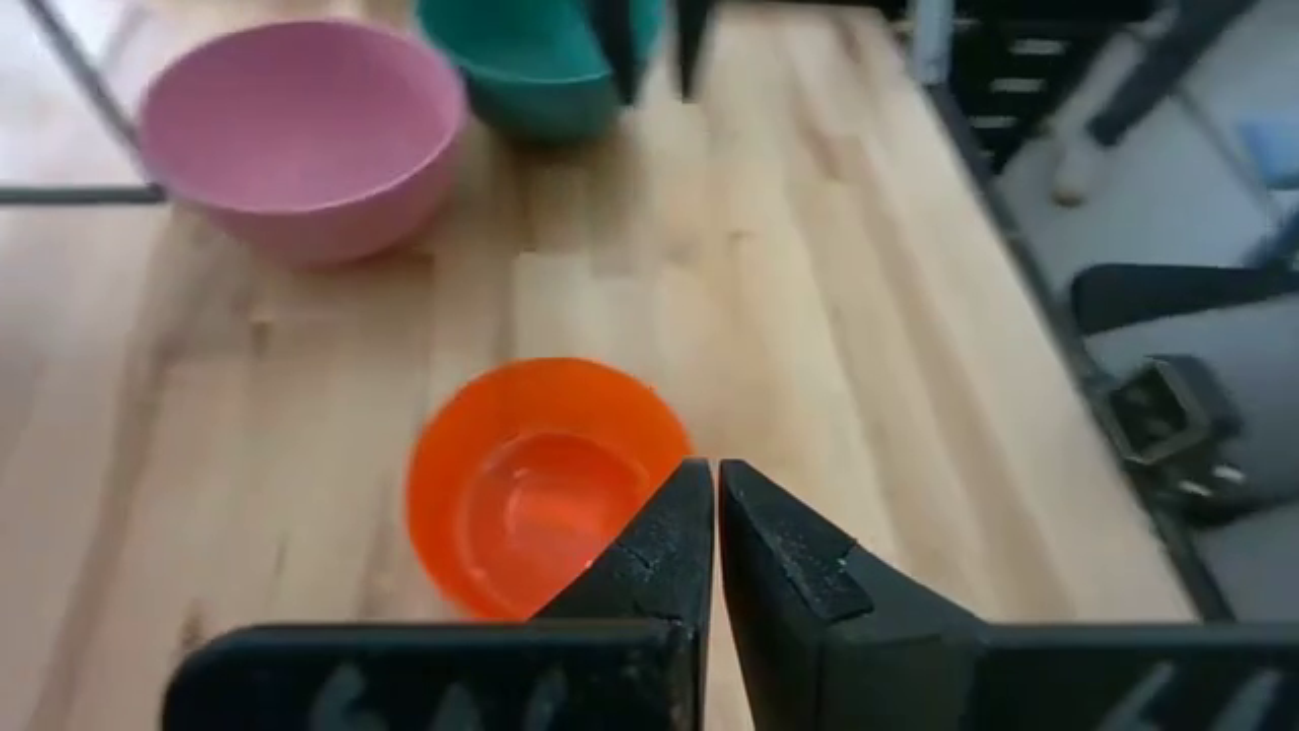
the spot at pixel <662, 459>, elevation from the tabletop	2 centimeters
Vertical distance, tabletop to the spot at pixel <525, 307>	0 centimeters
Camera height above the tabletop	29 centimeters
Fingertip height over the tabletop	19 centimeters
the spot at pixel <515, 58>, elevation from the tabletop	2 centimeters
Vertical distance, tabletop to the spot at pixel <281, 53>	6 centimeters
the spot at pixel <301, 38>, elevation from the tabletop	7 centimeters
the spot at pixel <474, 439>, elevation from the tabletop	2 centimeters
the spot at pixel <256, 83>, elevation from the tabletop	5 centimeters
